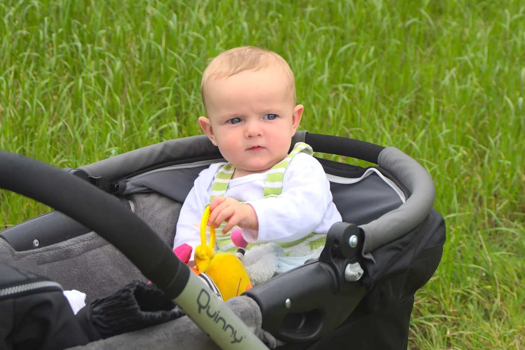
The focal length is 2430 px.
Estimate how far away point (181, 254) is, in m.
2.889
